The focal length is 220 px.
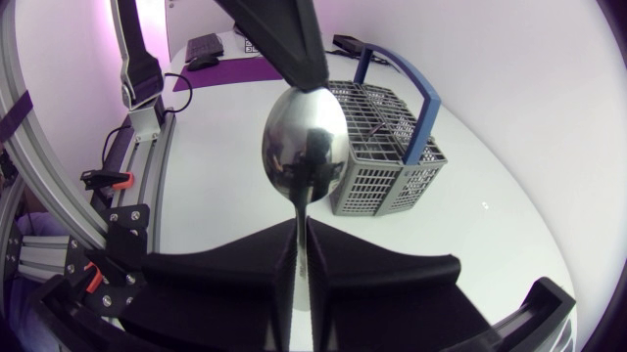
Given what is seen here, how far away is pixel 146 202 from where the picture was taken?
0.26 metres

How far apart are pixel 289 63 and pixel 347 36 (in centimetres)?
123.9

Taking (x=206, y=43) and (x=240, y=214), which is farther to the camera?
(x=206, y=43)

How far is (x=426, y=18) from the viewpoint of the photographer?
660 millimetres

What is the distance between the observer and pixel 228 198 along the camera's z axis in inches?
12.96

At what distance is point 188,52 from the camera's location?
817 millimetres

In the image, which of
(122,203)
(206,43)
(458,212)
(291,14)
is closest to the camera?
(291,14)

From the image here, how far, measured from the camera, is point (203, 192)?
1.084 ft

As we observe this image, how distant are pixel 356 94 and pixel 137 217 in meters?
0.39

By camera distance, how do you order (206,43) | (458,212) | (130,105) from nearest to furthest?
(130,105), (458,212), (206,43)

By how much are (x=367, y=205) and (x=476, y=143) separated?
539mm

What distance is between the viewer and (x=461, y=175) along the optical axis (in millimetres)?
434

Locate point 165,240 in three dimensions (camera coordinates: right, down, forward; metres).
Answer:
(-0.199, 0.108, 0.260)

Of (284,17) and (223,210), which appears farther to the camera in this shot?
(223,210)

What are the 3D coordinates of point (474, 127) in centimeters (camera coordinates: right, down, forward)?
(59.3, -13.0, 60.4)

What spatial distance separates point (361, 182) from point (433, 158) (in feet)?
0.36

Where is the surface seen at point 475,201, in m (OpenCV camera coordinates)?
(0.374, 0.081, 0.377)

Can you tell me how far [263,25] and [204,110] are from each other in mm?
500

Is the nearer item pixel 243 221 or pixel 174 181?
pixel 243 221

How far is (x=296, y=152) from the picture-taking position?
0.08m

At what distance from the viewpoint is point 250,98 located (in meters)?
0.56

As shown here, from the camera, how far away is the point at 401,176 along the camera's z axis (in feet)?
0.86

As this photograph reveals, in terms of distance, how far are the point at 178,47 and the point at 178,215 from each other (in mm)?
2570
